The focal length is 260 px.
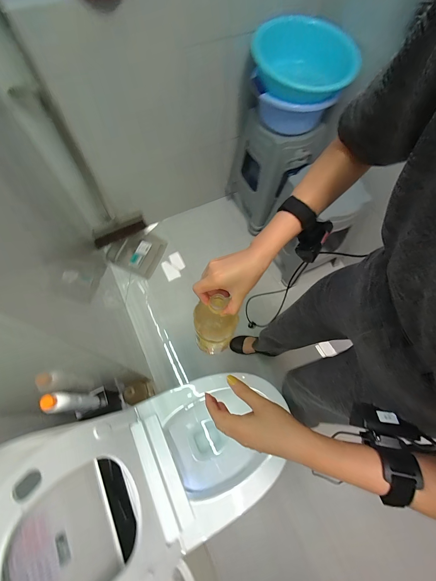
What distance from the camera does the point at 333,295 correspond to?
1.811 ft

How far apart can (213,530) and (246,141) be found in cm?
141.4

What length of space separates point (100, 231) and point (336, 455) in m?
1.219

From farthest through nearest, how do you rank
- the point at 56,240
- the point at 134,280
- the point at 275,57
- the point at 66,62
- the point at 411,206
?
the point at 134,280, the point at 56,240, the point at 275,57, the point at 66,62, the point at 411,206

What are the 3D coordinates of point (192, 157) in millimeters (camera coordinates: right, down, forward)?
(-131, -690, 1342)

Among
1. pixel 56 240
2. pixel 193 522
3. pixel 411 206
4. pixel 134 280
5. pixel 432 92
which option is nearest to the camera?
pixel 432 92

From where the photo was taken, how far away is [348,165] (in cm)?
35.9

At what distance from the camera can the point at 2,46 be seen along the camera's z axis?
2.198ft

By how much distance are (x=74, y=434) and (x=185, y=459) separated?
0.435m

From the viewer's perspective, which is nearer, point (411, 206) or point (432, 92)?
point (432, 92)

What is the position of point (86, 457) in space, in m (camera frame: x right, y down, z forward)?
(-0.280, 0.355, 0.552)

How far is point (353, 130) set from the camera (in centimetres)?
31.6

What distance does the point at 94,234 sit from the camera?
1.190 metres

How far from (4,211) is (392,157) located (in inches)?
49.37

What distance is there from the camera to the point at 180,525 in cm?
66.0

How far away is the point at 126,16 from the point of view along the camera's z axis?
760 mm

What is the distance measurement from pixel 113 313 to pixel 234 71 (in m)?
1.227

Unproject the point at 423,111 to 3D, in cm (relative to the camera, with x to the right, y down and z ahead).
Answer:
(18.3, -16.0, 23.1)

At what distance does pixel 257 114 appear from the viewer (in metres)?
1.082

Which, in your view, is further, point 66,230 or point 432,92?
point 66,230

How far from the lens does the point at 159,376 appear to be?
1.301 meters

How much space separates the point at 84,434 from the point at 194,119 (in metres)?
1.274

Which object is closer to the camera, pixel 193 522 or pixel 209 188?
pixel 193 522
